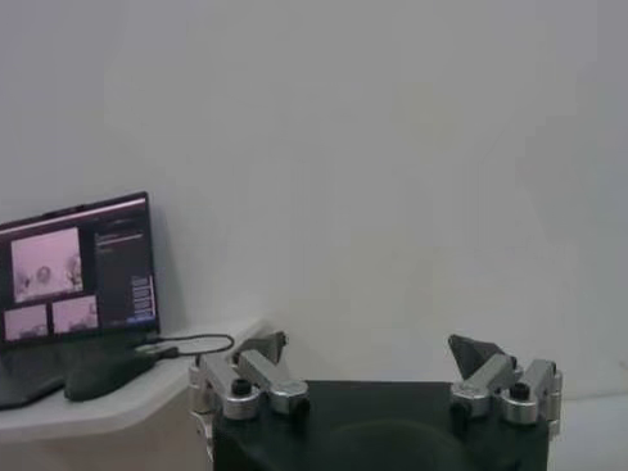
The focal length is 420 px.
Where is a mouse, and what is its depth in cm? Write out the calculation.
Location: (98, 376)
Endpoints: (107, 357), (115, 389)
Size in the image = √((115 - 107)² + (389 - 357)²) = 33 px
Physical size ≈ 3.9 cm
Depth = focal length · physical size / size in the image = 420 · 3.9 / 33 = 49.6 cm
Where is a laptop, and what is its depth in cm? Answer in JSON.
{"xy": [72, 256], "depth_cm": 77.7}
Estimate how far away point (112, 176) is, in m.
0.784
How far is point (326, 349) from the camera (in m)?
0.720
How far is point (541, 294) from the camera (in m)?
0.649
